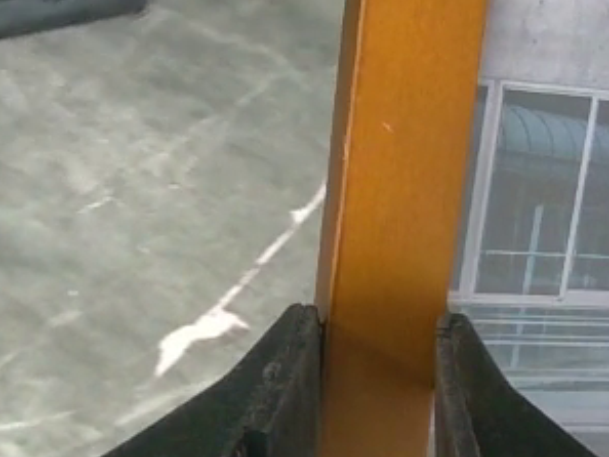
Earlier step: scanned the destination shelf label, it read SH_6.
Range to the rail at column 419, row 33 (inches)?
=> 5.2 inches
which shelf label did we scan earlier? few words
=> SH_6
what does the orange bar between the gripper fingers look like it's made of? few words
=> looks like varnished wood
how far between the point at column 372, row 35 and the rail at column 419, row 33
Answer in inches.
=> 0.3 inches
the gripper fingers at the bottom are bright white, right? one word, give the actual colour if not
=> Black
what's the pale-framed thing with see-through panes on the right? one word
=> Window
